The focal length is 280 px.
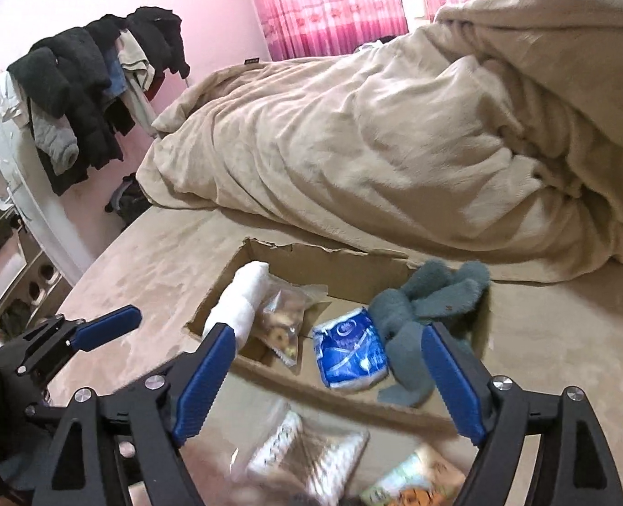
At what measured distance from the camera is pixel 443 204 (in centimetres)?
25.6

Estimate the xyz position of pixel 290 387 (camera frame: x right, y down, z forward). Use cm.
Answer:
(-1.9, 11.8, 22.7)

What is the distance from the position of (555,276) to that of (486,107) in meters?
0.21

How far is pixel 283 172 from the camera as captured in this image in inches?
14.78

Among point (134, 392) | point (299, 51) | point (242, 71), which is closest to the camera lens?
point (134, 392)

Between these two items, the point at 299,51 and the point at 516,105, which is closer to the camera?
the point at 516,105

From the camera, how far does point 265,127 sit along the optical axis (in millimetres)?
387

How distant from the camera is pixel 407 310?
0.728 ft

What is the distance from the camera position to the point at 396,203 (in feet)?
0.93

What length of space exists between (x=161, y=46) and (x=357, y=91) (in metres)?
1.59

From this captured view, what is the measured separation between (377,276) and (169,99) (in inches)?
74.83

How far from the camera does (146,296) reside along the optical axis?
0.39 m

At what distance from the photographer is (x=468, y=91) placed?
0.681ft

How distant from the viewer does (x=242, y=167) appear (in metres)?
0.42

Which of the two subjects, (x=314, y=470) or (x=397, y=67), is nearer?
(x=314, y=470)

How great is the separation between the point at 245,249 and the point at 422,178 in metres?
0.20

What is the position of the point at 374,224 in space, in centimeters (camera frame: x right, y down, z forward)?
(7.2, -3.3, 31.7)
